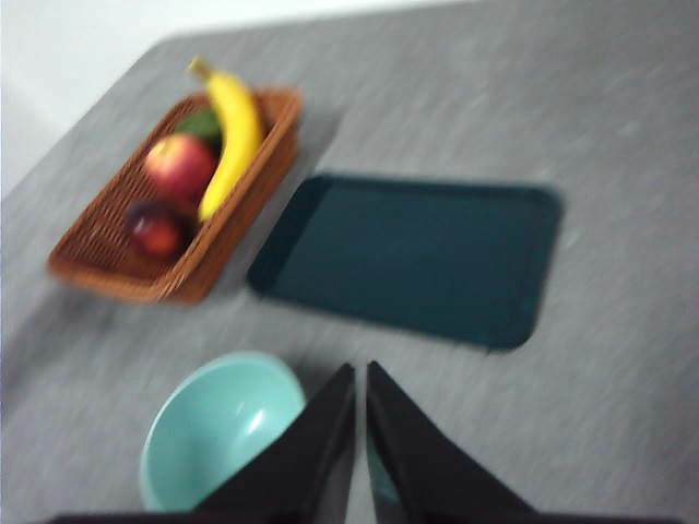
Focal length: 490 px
1. Distance of the teal bowl at (220, 429) from the lens?
a. 248 mm b. 375 mm c. 163 mm d. 108 mm
b.
2. Distance of point (638, 290) from the lens?
a. 223 mm b. 90 mm c. 352 mm d. 142 mm
c.
3. Distance of point (557, 412) from the lens?
a. 96 mm b. 322 mm c. 588 mm d. 176 mm
b.
